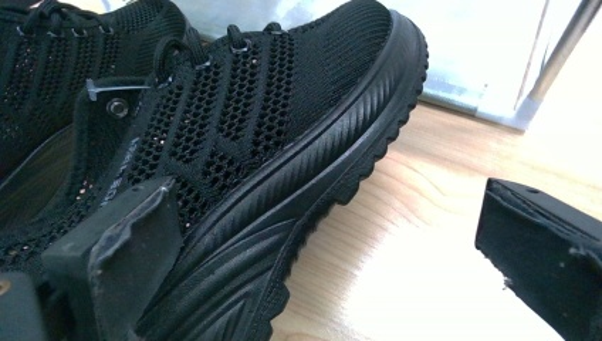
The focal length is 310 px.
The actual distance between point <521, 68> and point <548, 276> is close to 253 millimetres.
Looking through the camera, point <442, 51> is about 281 millimetres away.
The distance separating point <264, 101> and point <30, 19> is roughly 178 millimetres.
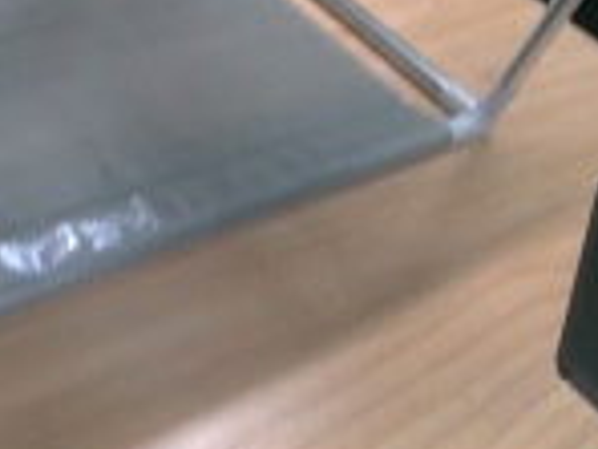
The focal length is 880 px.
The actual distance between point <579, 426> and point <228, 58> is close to 201 millimetres.
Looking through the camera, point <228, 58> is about 398 millimetres away.
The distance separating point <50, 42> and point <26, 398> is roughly 173 millimetres.
